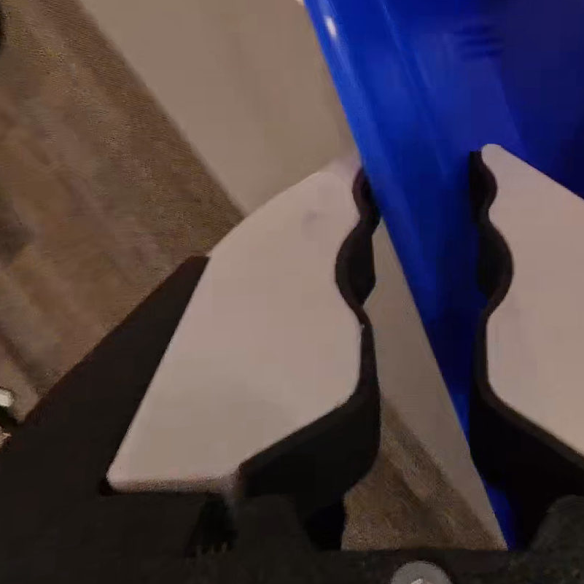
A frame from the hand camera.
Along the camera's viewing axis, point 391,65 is 5 inches out.
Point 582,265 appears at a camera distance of 3 inches.
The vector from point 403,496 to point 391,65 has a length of 66 inches.
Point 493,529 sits 10 inches from the camera.
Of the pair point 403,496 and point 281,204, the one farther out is point 403,496.
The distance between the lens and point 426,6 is 5 inches.
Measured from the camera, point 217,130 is 9 inches away.
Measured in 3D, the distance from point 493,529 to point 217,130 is 8 inches.
